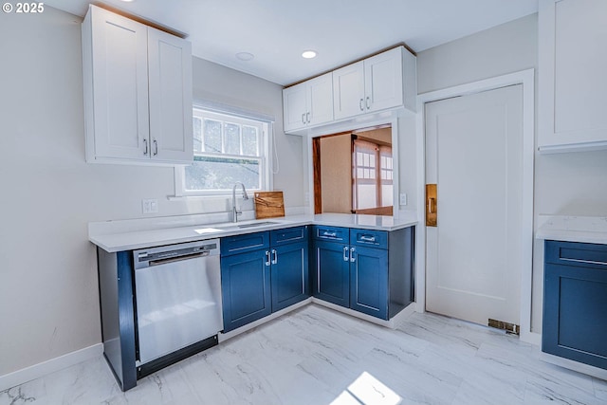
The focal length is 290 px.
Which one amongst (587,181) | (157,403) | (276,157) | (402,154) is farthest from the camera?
(276,157)

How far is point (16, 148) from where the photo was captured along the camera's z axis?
6.33 ft

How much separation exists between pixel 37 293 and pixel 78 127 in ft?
3.94

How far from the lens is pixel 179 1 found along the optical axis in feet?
6.61

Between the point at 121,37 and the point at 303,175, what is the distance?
2.38 metres

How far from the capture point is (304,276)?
120 inches

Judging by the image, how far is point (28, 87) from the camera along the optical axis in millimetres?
1972

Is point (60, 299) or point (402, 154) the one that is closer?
point (60, 299)

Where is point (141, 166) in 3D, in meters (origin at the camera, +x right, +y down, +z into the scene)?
(-1.36, -0.30, 2.46)

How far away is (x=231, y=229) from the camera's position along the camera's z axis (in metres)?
2.54

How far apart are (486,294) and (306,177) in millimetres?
2335

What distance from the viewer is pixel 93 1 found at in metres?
2.00

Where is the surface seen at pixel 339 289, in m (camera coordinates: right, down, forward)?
(0.35, 0.86, 2.89)

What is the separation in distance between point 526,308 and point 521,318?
0.10 meters

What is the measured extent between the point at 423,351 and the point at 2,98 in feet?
11.1

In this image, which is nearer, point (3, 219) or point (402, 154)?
point (3, 219)

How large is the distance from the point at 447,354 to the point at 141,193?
8.95 feet

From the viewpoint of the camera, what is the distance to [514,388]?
1.78 meters

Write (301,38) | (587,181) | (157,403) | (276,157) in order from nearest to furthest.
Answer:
(157,403) → (587,181) → (301,38) → (276,157)

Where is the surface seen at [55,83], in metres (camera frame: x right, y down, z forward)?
(-1.76, -0.84, 2.07)

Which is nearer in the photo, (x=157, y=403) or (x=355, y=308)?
(x=157, y=403)

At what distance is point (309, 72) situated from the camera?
3246 millimetres

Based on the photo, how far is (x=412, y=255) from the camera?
9.62 ft
